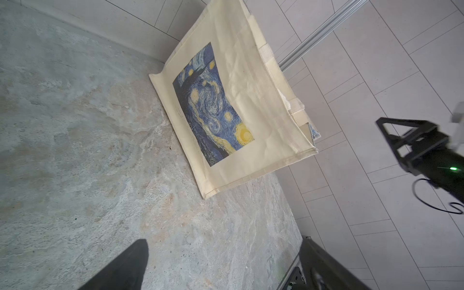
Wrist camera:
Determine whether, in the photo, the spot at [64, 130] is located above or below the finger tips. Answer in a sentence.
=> The spot at [64, 130] appears above the finger tips in the photo.
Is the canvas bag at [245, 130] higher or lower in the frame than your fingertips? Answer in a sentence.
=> In the frame, the canvas bag at [245, 130] appears higher than the fingertips.
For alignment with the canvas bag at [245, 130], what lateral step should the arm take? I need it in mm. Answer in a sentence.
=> In the left-right direction, the canvas bag at [245, 130] is displaced from the claw by 37 mm right.
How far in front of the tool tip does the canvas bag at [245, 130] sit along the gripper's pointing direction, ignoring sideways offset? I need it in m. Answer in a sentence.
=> For the fingertips to be even with the canvas bag at [245, 130], the arm must advance 0.220 m.
